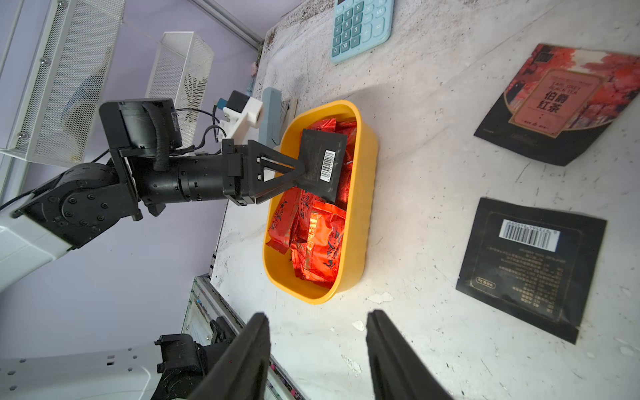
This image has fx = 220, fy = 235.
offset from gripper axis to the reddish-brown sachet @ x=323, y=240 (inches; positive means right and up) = (+0.3, -3.5)
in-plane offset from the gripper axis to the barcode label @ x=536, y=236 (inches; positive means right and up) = (+7.2, -1.0)
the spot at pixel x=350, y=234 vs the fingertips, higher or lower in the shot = higher
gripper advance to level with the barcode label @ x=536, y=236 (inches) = 3.6
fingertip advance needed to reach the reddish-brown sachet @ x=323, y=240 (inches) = 6.7
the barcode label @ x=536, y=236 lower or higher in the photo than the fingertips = higher
